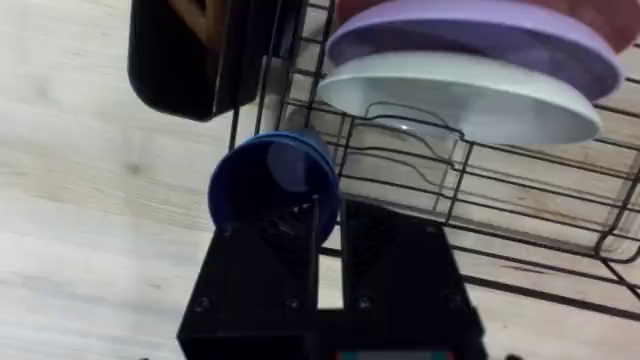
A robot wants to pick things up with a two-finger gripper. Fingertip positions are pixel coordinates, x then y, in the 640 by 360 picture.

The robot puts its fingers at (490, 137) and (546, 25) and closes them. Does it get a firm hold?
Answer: Yes

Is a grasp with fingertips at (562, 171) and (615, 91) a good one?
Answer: No

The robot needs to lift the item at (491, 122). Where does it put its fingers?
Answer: [[419, 142], [500, 35]]

